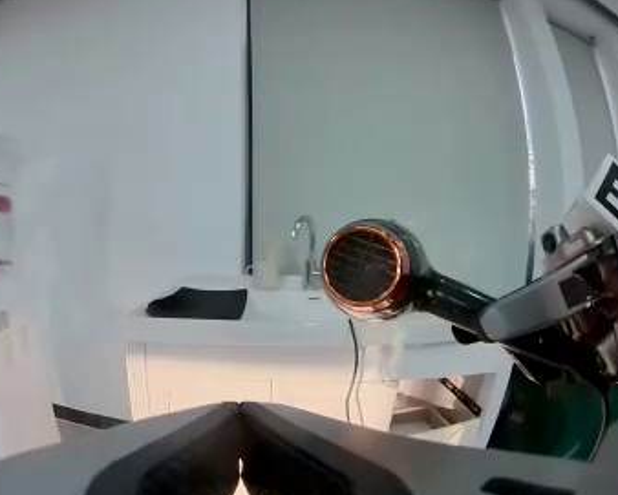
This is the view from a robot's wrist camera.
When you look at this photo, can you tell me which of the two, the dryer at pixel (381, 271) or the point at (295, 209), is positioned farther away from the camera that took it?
The point at (295, 209) is further away.
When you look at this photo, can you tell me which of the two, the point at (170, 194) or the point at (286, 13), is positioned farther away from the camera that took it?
The point at (286, 13) is further away.
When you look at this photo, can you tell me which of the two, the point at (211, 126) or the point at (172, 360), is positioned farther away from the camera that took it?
The point at (211, 126) is further away.
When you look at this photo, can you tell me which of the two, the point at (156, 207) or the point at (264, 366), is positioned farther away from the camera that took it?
The point at (156, 207) is further away.
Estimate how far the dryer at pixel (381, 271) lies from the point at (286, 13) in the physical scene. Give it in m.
It's about 1.554 metres.
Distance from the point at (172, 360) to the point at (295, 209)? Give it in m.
0.802 metres
